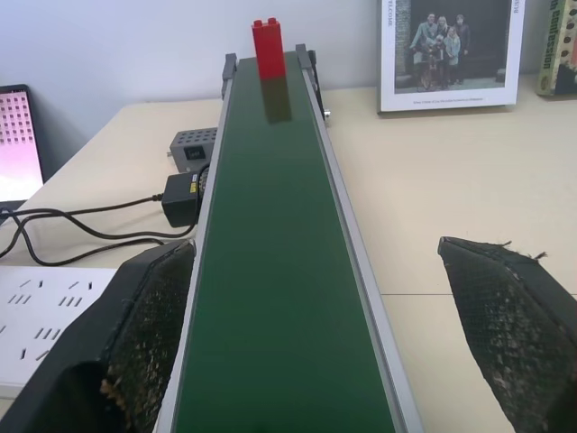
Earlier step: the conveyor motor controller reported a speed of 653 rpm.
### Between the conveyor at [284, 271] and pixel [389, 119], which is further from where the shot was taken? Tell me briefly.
Pixel [389, 119], by depth.

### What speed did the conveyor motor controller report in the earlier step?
The conveyor motor controller reported a speed of 653 rpm.

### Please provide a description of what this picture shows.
Two dark gripper fingers frame a green conveyor belt on a pale tabletop, with a red block at its far end, black cables and a white power strip to the left, and a framed photograph of a group of people behind it to the right.

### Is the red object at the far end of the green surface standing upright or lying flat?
The red object is standing upright.

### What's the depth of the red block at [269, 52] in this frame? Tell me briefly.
Approximately 42.0 cm.

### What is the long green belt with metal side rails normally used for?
Moving items along a line

